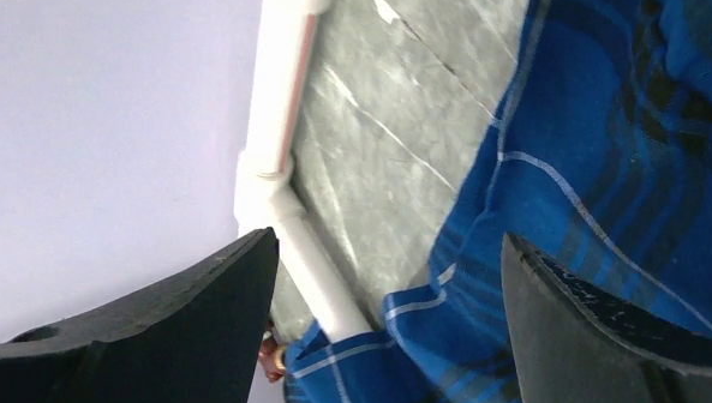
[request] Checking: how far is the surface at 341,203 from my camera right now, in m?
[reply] 0.313 m.
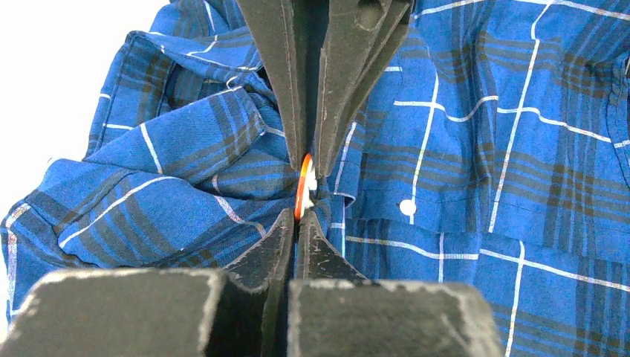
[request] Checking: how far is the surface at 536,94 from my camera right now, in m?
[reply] 0.264 m.
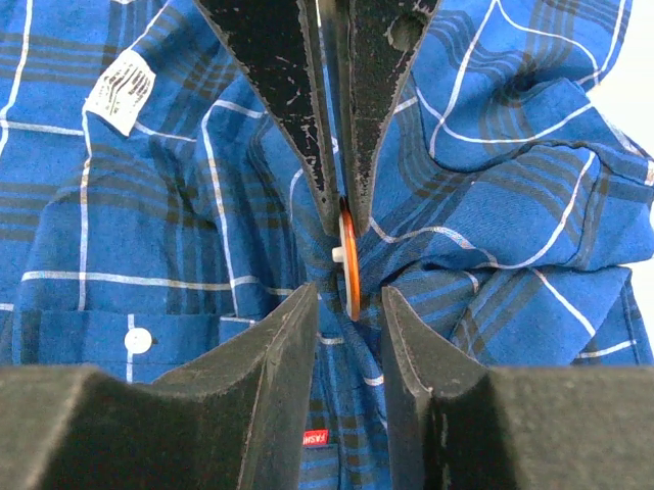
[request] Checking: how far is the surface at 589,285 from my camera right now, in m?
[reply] 0.198 m.
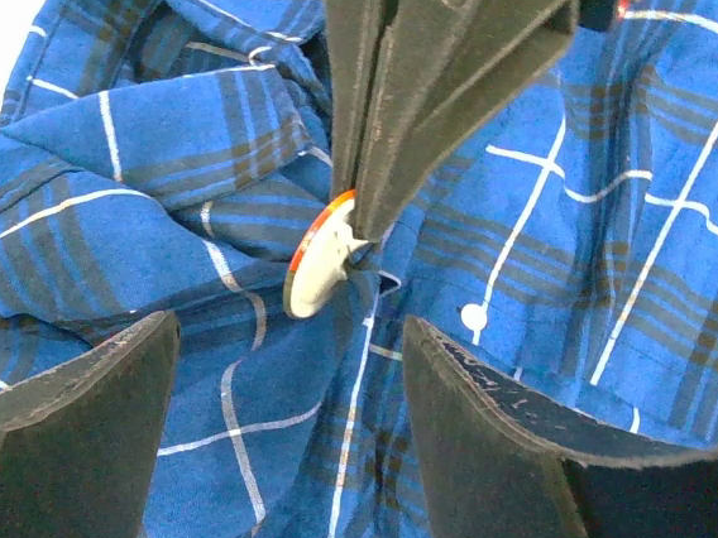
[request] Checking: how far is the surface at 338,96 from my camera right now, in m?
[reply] 0.136 m.
